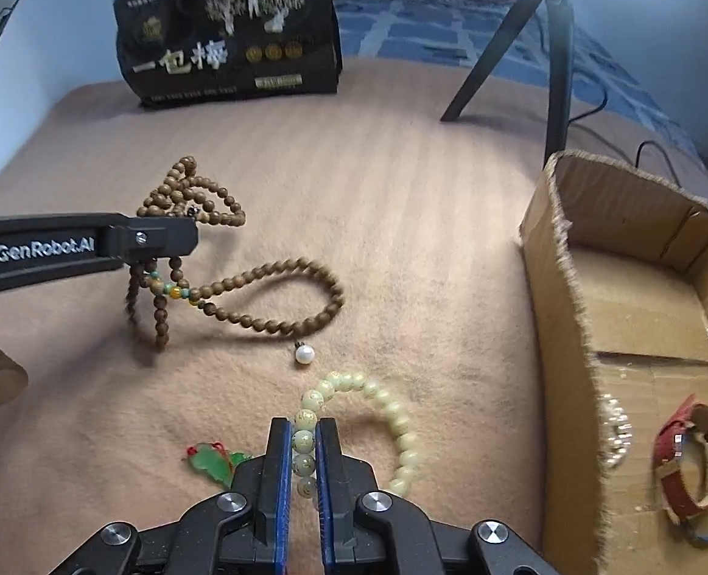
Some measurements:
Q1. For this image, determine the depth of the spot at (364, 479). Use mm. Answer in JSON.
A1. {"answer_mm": 87}

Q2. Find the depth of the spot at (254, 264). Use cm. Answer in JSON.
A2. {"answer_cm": 20.9}

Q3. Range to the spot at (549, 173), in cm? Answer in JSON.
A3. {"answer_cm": 15.9}

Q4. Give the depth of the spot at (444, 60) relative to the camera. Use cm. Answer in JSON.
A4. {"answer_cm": 44.7}

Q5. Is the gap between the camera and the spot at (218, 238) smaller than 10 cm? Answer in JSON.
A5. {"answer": false}

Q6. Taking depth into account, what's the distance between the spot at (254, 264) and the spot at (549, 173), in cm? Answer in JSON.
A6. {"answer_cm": 16.6}

